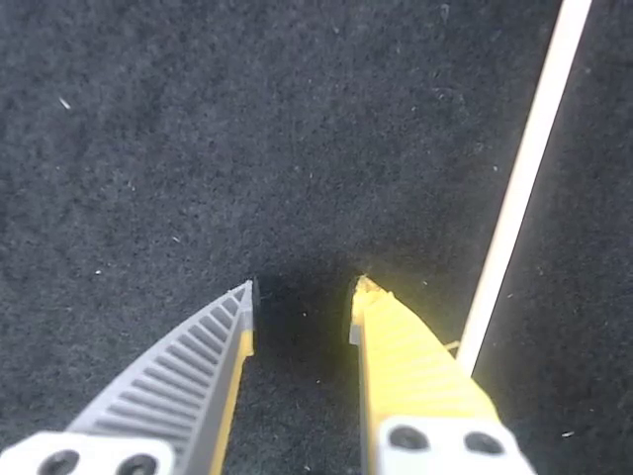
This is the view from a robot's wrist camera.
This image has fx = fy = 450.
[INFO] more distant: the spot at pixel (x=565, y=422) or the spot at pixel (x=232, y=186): the spot at pixel (x=565, y=422)
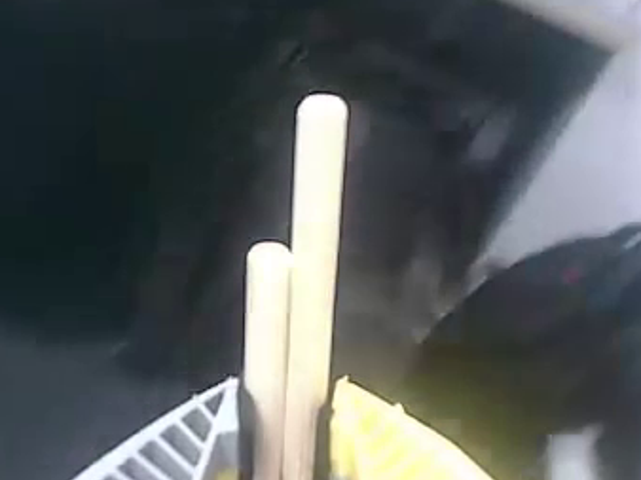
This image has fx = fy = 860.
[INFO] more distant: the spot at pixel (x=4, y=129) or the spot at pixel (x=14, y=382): the spot at pixel (x=4, y=129)
